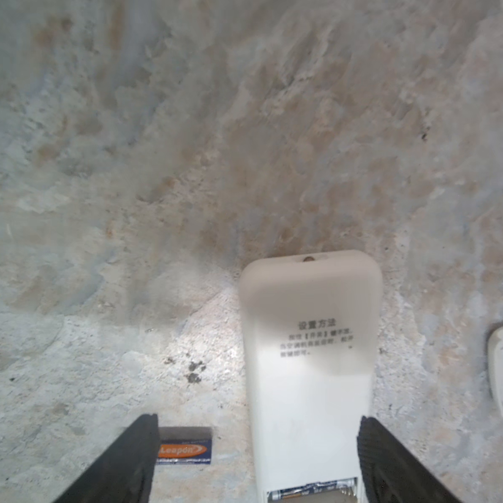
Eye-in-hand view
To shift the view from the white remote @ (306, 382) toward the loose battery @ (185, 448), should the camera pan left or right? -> Left
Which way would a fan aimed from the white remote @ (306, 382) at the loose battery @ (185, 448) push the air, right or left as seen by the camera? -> Left
